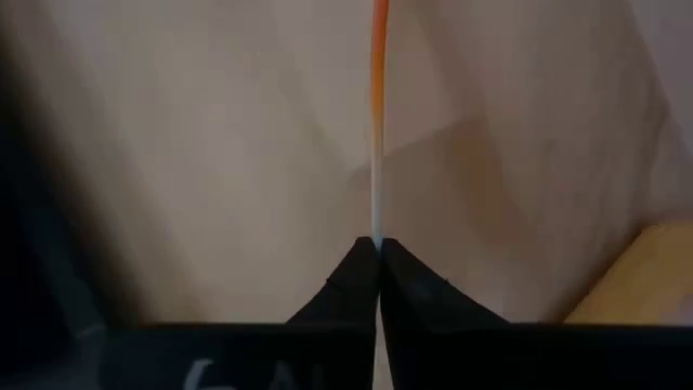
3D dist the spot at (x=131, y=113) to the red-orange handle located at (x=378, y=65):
94 millimeters
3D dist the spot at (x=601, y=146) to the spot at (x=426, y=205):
50 millimeters
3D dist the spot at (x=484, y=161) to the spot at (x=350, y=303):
63 millimeters
